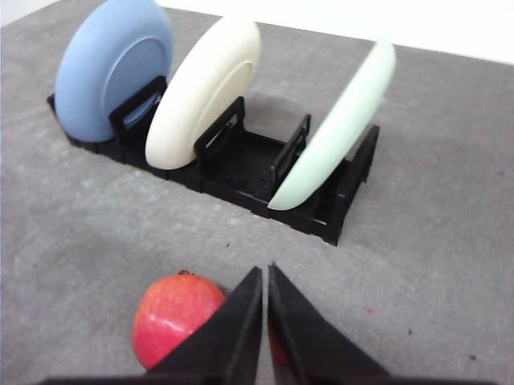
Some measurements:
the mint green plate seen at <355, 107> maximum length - 161 mm
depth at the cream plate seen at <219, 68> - 333 mm
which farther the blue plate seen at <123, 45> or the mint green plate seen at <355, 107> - The blue plate
